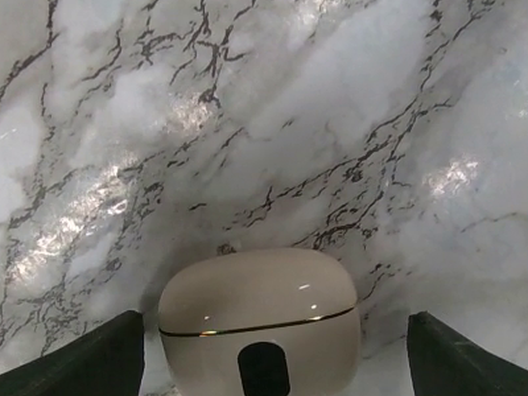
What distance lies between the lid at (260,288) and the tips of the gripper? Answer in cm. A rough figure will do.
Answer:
approximately 2 centimetres
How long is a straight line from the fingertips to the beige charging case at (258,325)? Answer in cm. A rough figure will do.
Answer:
approximately 2 centimetres
